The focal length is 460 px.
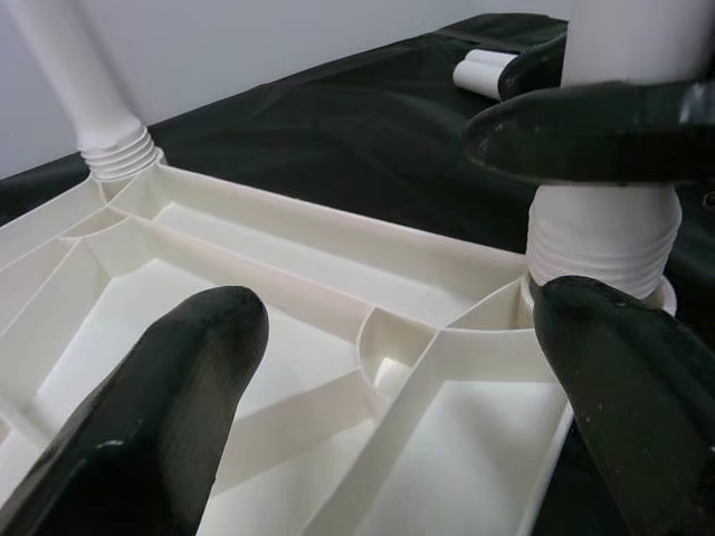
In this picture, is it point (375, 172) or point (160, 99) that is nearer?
point (375, 172)

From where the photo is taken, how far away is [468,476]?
6.13 inches

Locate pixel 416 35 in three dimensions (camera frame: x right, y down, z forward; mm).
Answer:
(66, -303, 586)

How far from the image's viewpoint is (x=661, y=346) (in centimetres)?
6.7

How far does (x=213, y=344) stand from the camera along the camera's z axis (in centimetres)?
7.5

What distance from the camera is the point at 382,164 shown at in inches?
13.53

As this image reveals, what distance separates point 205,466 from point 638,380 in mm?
68

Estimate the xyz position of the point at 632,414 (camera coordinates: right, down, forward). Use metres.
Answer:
(0.041, 0.022, 0.070)

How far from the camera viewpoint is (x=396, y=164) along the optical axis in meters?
0.342

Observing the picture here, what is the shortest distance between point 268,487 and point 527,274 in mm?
136

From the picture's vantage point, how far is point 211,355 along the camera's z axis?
0.241 ft

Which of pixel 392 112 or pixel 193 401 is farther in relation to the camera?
pixel 392 112

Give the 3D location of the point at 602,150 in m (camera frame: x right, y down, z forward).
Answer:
(0.056, -0.028, 0.106)

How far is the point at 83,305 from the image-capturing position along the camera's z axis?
0.884 feet

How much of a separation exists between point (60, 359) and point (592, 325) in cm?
26.5

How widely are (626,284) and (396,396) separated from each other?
9.1cm

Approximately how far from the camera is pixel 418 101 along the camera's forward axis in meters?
0.419

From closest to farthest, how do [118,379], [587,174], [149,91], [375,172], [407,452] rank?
[118,379] < [587,174] < [407,452] < [375,172] < [149,91]

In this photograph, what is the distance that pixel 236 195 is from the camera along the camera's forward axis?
11.78 inches

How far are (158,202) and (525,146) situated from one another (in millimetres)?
292

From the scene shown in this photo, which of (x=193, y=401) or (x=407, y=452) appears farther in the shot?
(x=407, y=452)

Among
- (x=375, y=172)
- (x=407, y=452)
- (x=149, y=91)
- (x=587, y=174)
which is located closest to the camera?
(x=587, y=174)
